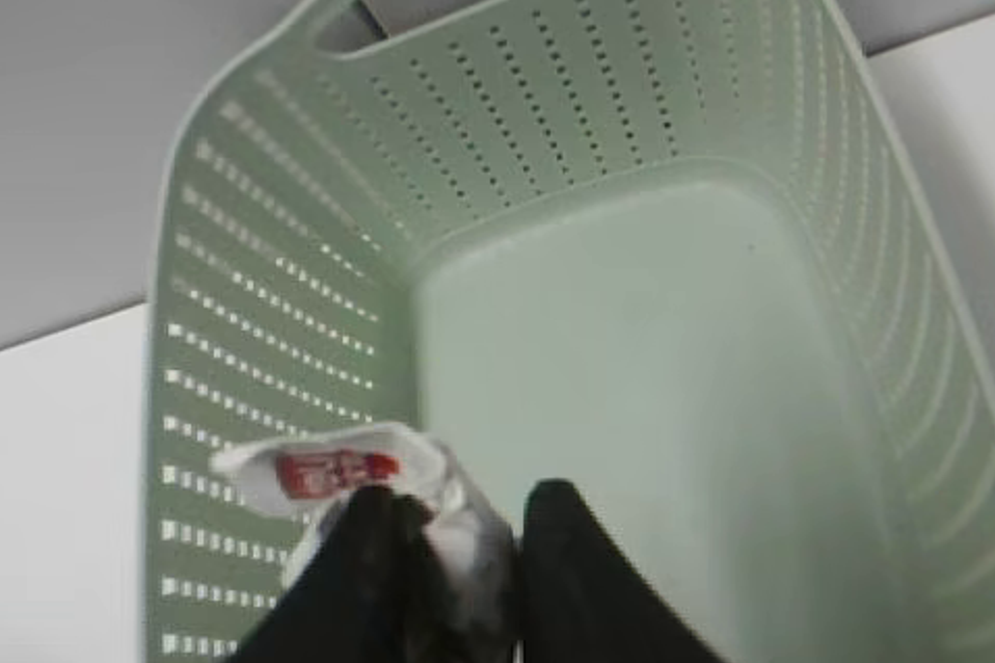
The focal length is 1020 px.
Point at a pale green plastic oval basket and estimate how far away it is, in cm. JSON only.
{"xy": [595, 229], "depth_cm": 28.5}
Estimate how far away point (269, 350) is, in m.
0.248
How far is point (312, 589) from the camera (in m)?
0.093
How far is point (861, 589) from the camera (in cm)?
22.7
